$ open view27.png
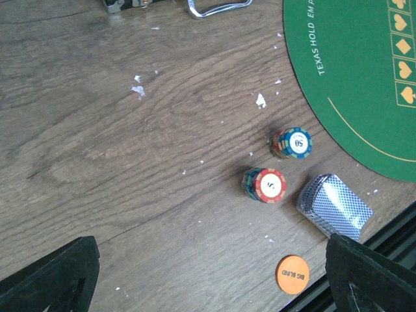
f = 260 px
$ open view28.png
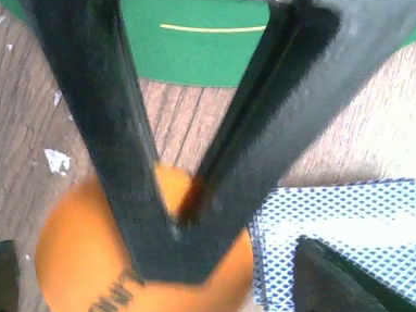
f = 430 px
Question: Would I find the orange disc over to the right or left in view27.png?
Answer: right

